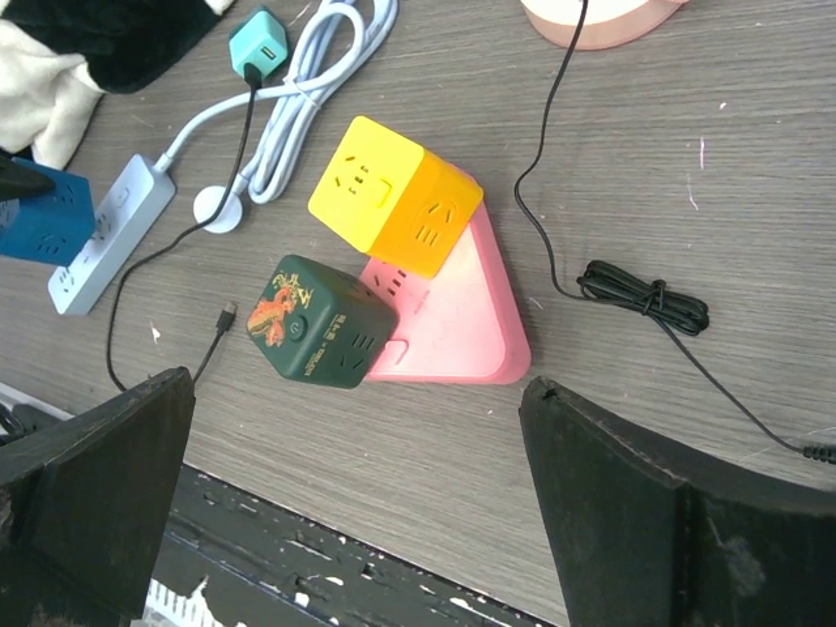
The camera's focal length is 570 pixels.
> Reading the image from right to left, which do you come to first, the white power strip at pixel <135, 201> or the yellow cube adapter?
the yellow cube adapter
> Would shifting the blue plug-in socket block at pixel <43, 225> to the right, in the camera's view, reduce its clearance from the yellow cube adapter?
yes
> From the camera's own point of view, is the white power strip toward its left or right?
left
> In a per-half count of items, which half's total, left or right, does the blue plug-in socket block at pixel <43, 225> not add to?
right
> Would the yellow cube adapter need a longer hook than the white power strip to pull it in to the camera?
no
